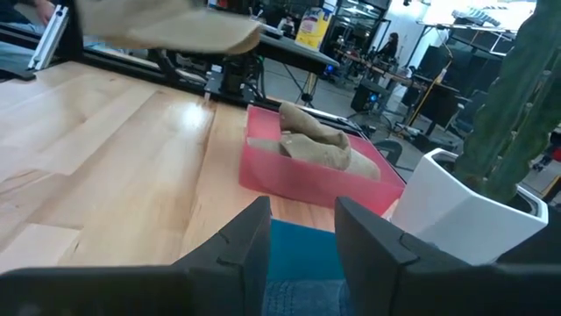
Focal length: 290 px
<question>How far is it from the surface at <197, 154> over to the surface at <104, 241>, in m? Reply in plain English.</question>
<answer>They're about 0.21 m apart.</answer>
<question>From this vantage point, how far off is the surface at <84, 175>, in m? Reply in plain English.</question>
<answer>Looks like 0.33 m.</answer>
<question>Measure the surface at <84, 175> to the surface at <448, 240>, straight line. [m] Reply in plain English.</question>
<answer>Around 0.42 m, point to point.</answer>
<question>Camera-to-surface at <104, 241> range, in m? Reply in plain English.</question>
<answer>The surface at <104, 241> sits about 0.27 m away.</answer>
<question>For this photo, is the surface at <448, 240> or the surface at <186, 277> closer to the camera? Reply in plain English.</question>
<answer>The surface at <186, 277>, it seems.</answer>
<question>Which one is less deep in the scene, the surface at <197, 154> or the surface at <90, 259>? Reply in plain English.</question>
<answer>The surface at <90, 259> is nearer the lens.</answer>
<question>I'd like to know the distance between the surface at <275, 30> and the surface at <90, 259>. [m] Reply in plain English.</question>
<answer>Best guess: 1.09 m.</answer>
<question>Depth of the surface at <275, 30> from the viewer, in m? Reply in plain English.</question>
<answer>Depth: 1.14 m.</answer>
